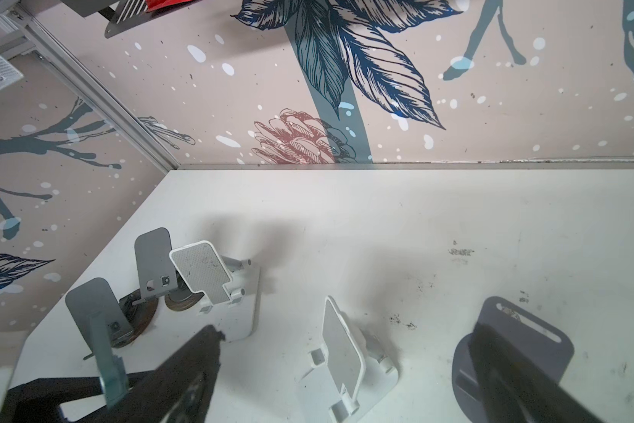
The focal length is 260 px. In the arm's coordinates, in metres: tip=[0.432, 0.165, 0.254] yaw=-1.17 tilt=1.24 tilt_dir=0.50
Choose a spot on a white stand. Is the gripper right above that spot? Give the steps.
White stand: pixel (344, 354)
Spot straight below the gripper: (411, 414)
Gap right in the picture ≈ -0.043 m
Gap up in the picture ≈ 0.030 m
Picture right, in the arm's axes = (cos(yaw), sin(yaw)) = (cos(-1.17), sin(-1.17)) = (0.390, -0.921)
Picture up, in the arm's axes = (-sin(yaw), cos(yaw)) = (0.921, 0.390)
Move = gap right * picture right + gap up * picture up = -0.043 * (0.390, -0.921) + 0.030 * (0.921, 0.390) = (0.011, 0.051) m
Goal = tip + move = (0.432, 0.165) + (0.011, 0.051) = (0.443, 0.216) m
Length of the move = sqrt(0.011^2 + 0.051^2) = 0.052 m
Lined up (within 0.02 m)? 0.052 >= 0.02, so no
